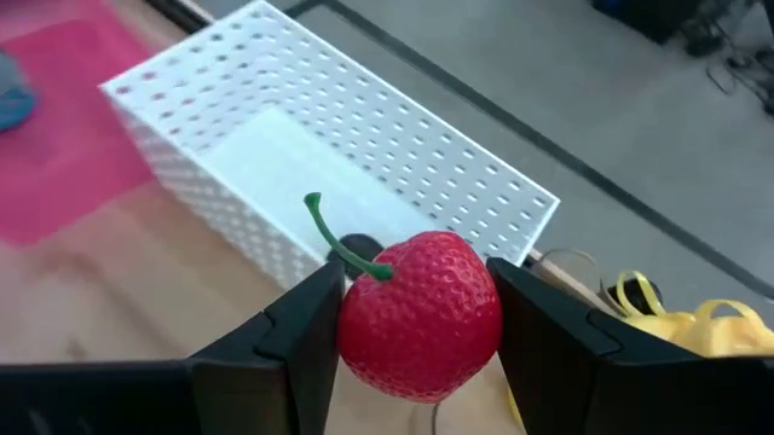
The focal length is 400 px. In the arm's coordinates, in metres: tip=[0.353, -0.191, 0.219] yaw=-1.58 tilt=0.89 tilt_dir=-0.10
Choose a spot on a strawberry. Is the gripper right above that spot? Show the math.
Strawberry: at (421, 317)
Going straight down, the gripper lands at: (423, 281)
Offset right in the picture ≈ -0.005 m
Offset up in the picture ≈ -0.015 m
Picture right, in the arm's axes = (cos(yaw), sin(yaw)) = (cos(-1.58), sin(-1.58)) = (-0.009, -1.000)
Picture up, in the arm's axes = (-sin(yaw), cos(yaw)) = (1.000, -0.009)
Move = offset right · picture right + offset up · picture up = -0.005 · (-0.009, -1.000) + (-0.015) · (1.000, -0.009) = (-0.015, 0.005) m
Target = tip + move = (0.353, -0.191) + (-0.015, 0.005) = (0.338, -0.186) m
Length of the move = √((-0.015)² + 0.005²) = 0.016 m
Lined up (within 0.02 m)? 0.016 < 0.02, so yes
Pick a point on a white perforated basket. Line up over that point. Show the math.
White perforated basket: at (362, 157)
Going straight down, the gripper lands at: (423, 281)
Offset right in the picture ≈ -0.012 m
Offset up in the picture ≈ 0.199 m
Picture right, in the arm's axes = (cos(yaw), sin(yaw)) = (cos(-1.58), sin(-1.58)) = (-0.009, -1.000)
Picture up, in the arm's axes = (-sin(yaw), cos(yaw)) = (1.000, -0.009)
Move = offset right · picture right + offset up · picture up = -0.012 · (-0.009, -1.000) + 0.199 · (1.000, -0.009) = (0.199, 0.010) m
Target = tip + move = (0.353, -0.191) + (0.199, 0.010) = (0.552, -0.181) m
Length of the move = √(0.199² + 0.010²) = 0.199 m
Lined up already (within 0.02 m)? 0.199 ≥ 0.02, so no
